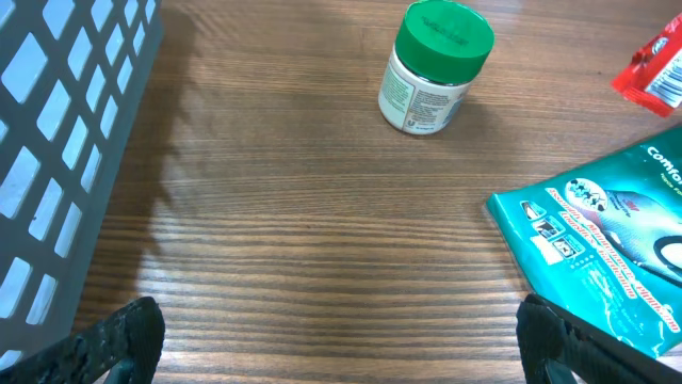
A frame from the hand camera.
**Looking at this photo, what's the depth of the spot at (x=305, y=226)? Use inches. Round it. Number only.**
9

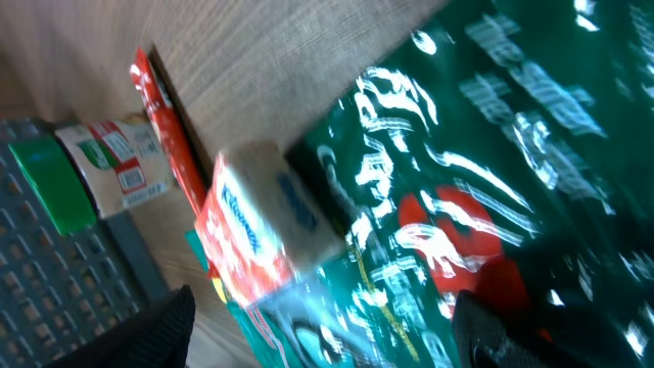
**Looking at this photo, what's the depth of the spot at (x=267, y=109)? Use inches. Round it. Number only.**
6

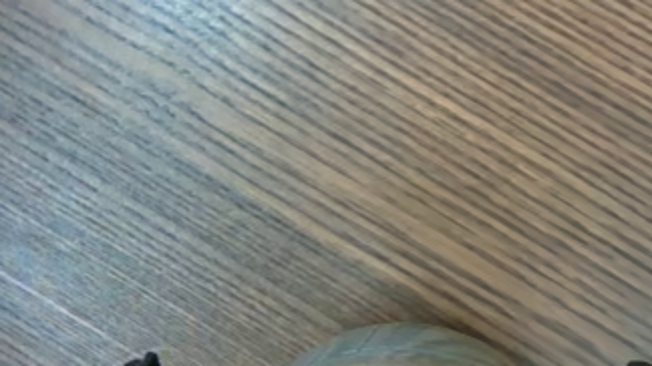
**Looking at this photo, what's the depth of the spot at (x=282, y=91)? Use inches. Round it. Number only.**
6

